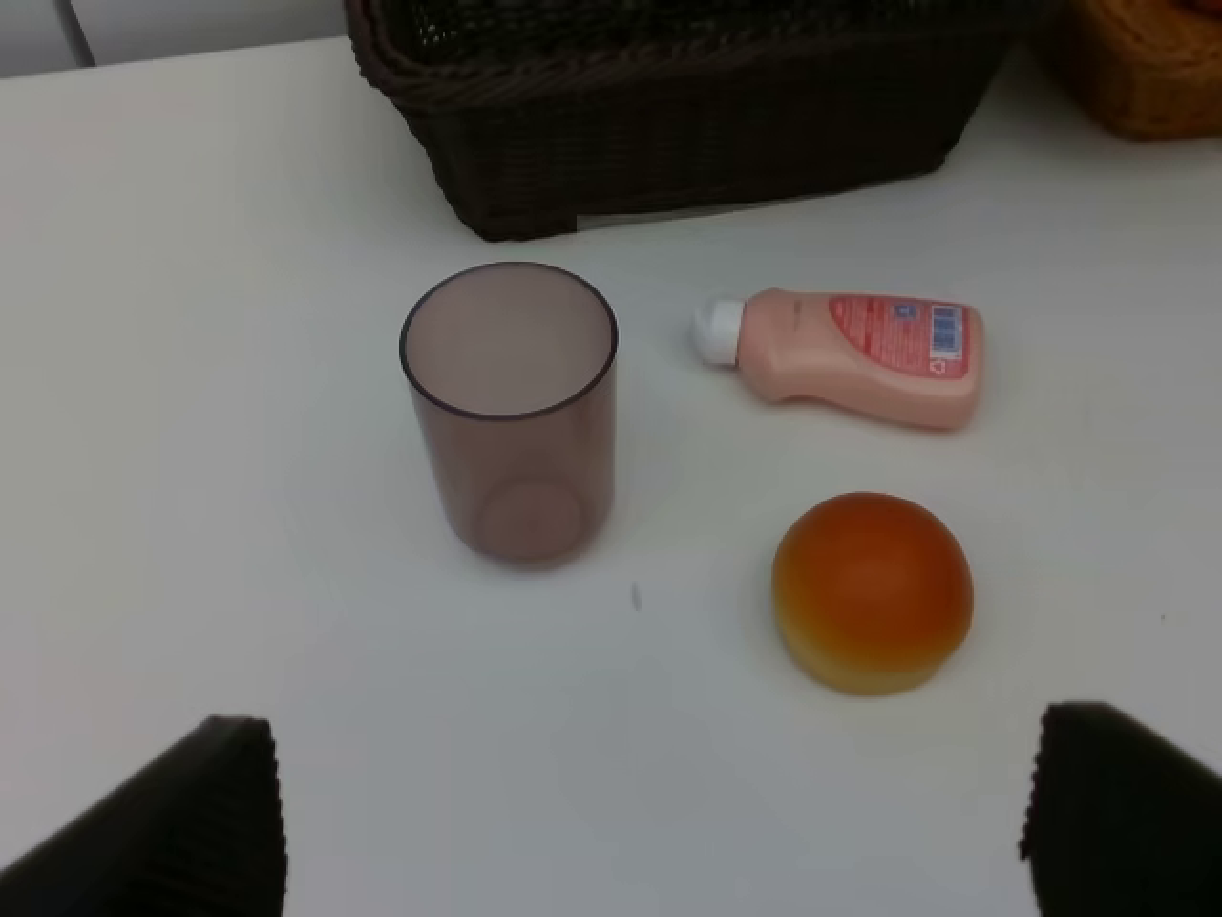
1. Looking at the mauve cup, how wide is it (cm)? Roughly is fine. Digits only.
6
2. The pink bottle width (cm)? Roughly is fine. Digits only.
4
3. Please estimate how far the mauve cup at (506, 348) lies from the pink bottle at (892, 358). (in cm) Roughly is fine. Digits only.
15
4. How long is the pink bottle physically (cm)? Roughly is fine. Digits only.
11
